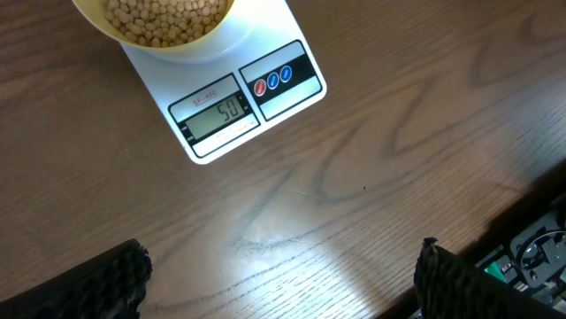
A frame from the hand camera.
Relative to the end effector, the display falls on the left.
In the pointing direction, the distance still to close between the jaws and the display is 19.1 centimetres.
